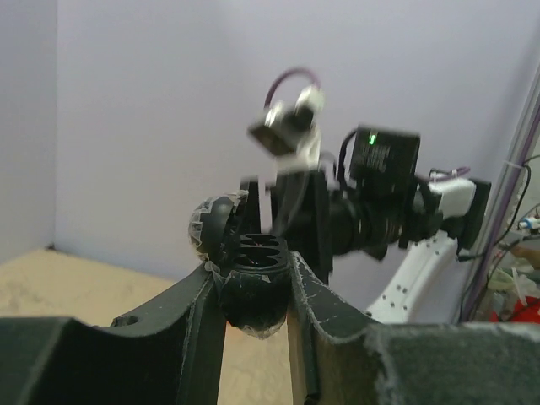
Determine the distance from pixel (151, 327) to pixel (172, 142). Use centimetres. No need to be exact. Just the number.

75

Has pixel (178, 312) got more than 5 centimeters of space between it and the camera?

yep

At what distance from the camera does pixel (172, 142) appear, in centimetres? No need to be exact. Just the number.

77

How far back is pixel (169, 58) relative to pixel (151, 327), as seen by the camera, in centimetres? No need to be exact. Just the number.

66

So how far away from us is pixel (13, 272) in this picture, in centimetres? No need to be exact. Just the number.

70

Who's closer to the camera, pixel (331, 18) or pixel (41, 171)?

pixel (331, 18)

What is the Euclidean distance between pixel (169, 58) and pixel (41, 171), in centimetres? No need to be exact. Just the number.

41

